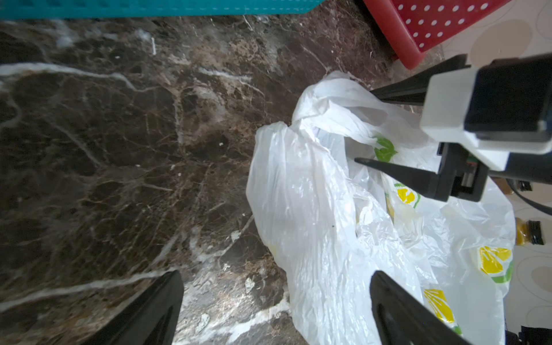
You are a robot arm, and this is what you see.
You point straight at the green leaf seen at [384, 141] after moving twelve centimetres to the right and two centimetres up.
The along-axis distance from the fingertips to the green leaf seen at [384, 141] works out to fourteen centimetres.
